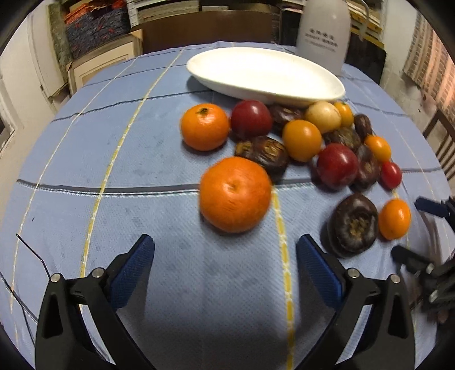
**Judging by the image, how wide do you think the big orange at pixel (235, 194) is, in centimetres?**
Somewhere near 4.2 centimetres.

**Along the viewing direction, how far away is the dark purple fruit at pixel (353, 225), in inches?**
It's 3.7 inches away.

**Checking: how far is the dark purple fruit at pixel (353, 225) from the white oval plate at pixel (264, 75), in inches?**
Approximately 10.9 inches.

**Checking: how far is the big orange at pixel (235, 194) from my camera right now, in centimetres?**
The depth is 9.3 centimetres.

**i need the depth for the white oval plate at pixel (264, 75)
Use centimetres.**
Approximately 25.7 centimetres.

